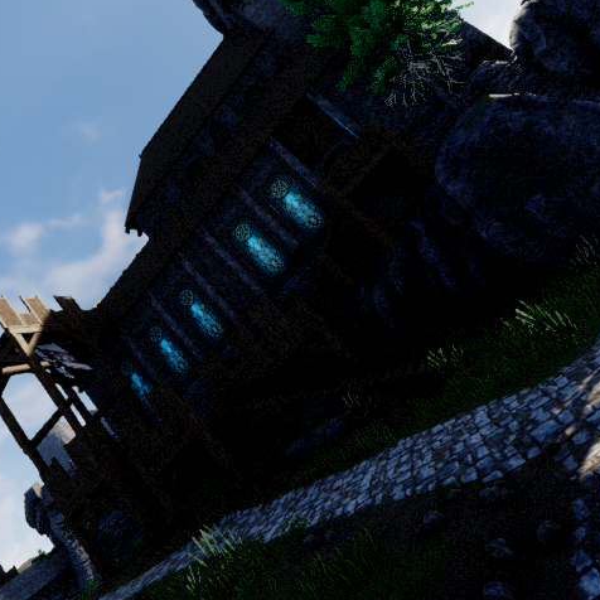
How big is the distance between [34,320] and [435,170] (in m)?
19.3

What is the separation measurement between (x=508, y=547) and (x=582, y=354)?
15.3 ft

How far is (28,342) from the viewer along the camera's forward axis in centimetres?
1845

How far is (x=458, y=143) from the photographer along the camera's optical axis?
14.5m

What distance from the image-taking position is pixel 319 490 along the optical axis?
34.9 feet

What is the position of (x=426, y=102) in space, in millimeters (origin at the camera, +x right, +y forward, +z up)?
(5683, 19184, 9090)

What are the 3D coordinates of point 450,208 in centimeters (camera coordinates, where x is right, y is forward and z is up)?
(580, 1652, 360)

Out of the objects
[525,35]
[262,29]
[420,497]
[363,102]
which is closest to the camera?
[420,497]

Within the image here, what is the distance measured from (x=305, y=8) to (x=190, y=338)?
16795mm

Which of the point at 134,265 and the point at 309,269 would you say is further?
the point at 134,265

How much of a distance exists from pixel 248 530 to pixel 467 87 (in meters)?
19.3

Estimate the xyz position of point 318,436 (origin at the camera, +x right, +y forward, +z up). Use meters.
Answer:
(0.51, 13.67, -4.59)

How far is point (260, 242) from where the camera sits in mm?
21457

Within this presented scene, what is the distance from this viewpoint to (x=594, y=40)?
15.5 m

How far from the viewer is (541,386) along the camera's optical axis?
8.17m

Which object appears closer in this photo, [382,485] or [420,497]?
[420,497]

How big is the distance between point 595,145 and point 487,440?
416 inches

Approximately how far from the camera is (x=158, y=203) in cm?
2663

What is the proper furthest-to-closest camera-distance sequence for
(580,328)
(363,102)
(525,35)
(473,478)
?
(363,102) > (525,35) > (580,328) > (473,478)

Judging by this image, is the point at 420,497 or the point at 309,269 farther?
the point at 309,269

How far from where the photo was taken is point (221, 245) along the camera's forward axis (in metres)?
21.7

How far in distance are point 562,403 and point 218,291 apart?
689 inches

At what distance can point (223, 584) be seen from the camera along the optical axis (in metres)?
8.45
